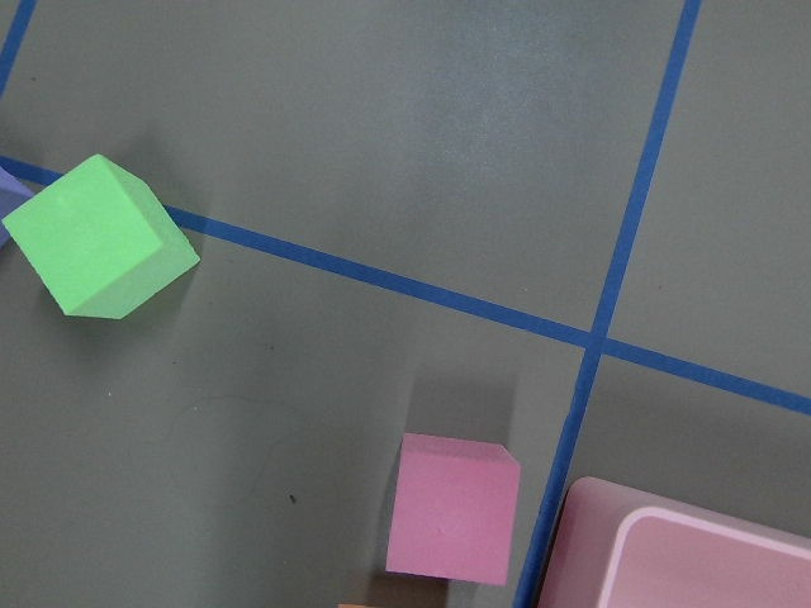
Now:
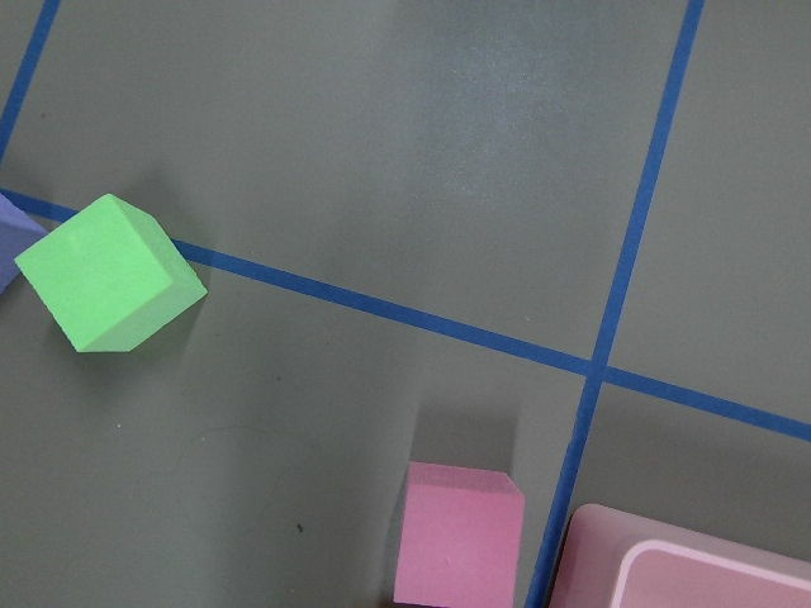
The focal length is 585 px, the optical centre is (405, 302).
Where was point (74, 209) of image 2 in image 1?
[64, 172]
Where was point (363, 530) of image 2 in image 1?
[356, 501]
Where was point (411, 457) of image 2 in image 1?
[406, 428]
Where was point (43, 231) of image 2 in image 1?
[32, 193]
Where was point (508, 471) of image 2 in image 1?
[504, 442]
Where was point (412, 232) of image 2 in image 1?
[409, 200]
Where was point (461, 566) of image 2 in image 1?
[455, 536]
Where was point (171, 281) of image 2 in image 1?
[161, 244]
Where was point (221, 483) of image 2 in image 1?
[213, 453]
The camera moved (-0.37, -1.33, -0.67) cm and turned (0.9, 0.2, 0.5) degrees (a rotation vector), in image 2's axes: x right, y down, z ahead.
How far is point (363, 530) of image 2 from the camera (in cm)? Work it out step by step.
Same point in image 1: (356, 501)
Lens distortion: small
Corrected for the turn = (356, 501) rotated by (-0.9, -0.2, -0.5) degrees = (355, 512)
Disparity in y = 512 - 530 = -18 px
Pixels from centre = 512 - 302 = 210 px
Depth = (focal length * move down - pixels from centre * move ahead) / disparity = (585 * (-1.33) - 210 * (-0.67)) / (-18) = (-778.05 - (-140.7)) / (-18) = -637.35 / (-18) = 35.4 cm
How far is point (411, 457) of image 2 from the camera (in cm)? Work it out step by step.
Same point in image 1: (406, 428)
Lens distortion: small
Corrected for the turn = (406, 428) rotated by (-0.9, -0.2, -0.5) degrees = (405, 438)
Disparity in y = 438 - 457 = -19 px
Pixels from centre = 438 - 302 = 136 px
Depth = (focal length * move down - pixels from centre * move ahead) / disparity = (585 * (-1.33) - 136 * (-0.67)) / (-19) = (-778.05 - (-91.12)) / (-19) = -686.93 / (-19) = 36.2 cm
